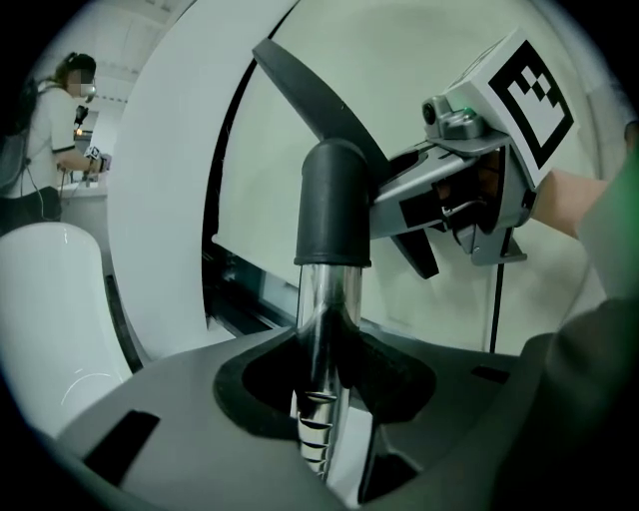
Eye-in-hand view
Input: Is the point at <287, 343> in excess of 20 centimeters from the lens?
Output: No.
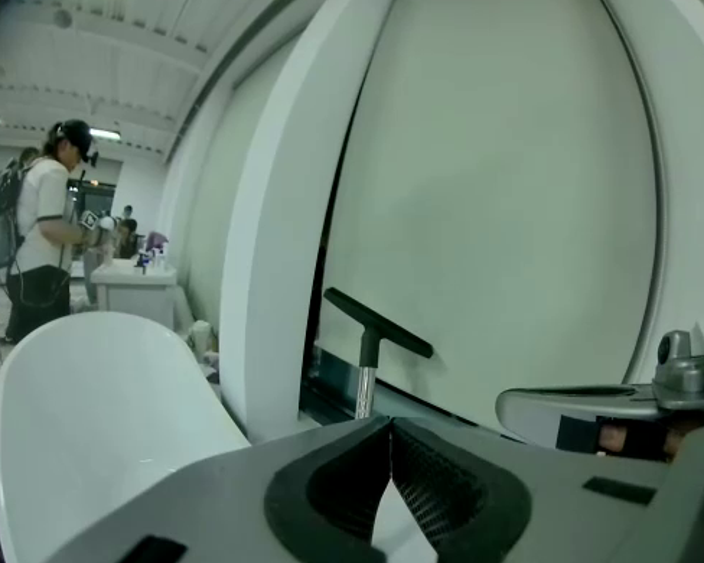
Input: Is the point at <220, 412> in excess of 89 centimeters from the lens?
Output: No.
